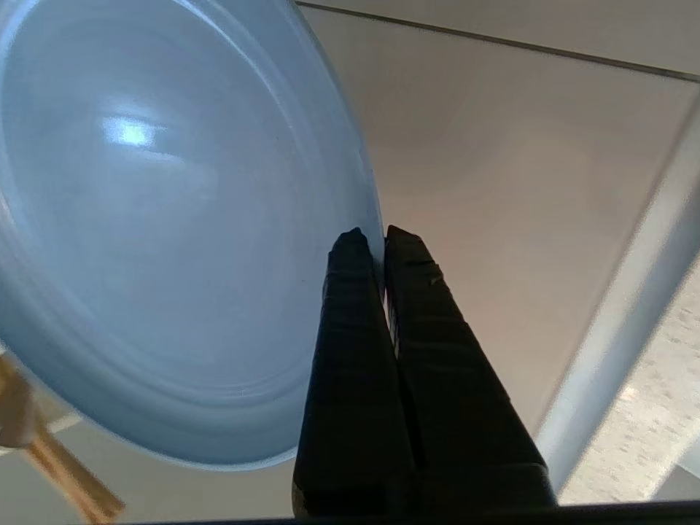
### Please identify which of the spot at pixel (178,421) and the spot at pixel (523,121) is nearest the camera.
the spot at pixel (178,421)

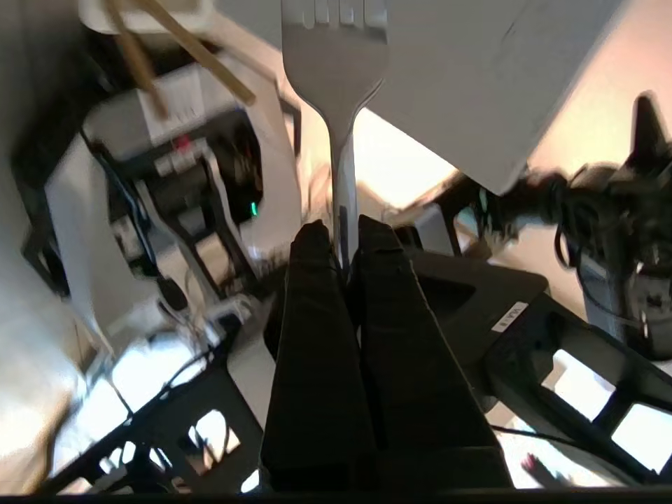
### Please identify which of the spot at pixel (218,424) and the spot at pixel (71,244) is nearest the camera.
the spot at pixel (218,424)

